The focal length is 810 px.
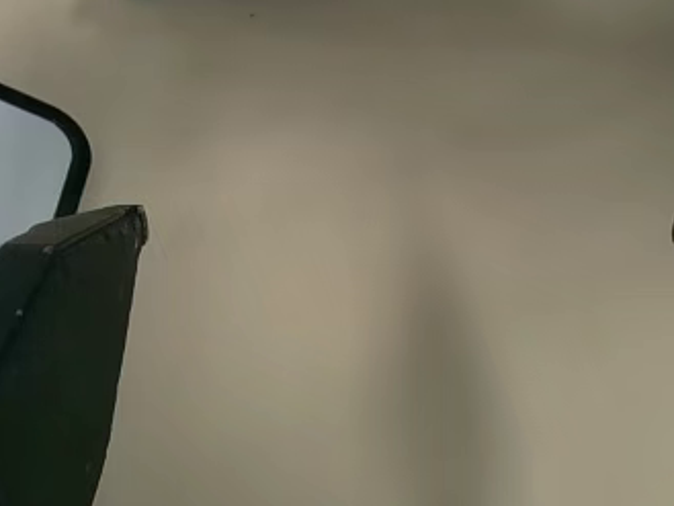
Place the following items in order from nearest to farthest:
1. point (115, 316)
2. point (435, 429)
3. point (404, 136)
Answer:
1. point (115, 316)
2. point (435, 429)
3. point (404, 136)

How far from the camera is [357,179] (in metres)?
0.202

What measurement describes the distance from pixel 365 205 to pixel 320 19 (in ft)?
0.226

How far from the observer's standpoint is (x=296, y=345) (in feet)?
0.584

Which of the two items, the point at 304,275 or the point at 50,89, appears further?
the point at 50,89

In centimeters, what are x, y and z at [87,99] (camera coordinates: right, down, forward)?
(-6.8, -4.2, 21.8)

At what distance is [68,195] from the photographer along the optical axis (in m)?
0.194

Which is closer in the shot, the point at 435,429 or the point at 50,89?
the point at 435,429

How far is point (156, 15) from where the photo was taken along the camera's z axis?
237 mm

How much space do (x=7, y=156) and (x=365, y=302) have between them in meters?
0.091

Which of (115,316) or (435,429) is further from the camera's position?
(435,429)

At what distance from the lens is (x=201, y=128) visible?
0.212 m

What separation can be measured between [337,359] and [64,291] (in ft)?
0.342

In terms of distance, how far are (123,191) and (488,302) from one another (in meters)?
0.093

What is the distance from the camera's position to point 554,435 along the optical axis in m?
0.164

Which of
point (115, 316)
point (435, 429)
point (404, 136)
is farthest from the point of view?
point (404, 136)

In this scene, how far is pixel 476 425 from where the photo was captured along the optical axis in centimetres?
16.6

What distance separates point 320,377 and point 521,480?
0.147 feet

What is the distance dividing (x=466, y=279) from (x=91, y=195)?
0.308 feet

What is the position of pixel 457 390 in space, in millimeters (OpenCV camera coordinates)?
(25, 28, 171)

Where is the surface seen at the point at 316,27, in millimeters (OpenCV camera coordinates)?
(-6, -66, 232)

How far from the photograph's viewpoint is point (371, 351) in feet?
0.579

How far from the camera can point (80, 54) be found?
9.03 inches
